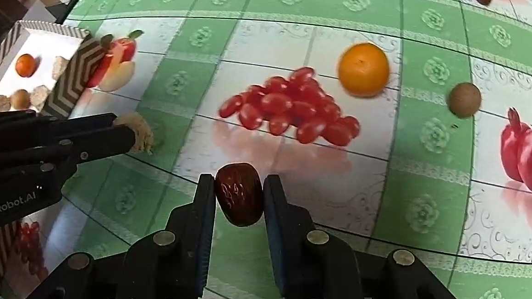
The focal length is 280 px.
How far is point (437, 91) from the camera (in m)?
0.15
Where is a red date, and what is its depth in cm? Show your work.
Location: (239, 193)
Endpoints: (232, 163), (246, 226)
Size in pixels = √((246 - 232)² + (226 - 163)²) = 65 px
Real size ≈ 2.8 cm
Distance = focal length · real size / size in pixels = 280 · 2.8 / 65 = 12.1 cm
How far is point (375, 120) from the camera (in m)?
0.16
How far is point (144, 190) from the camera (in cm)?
19.4
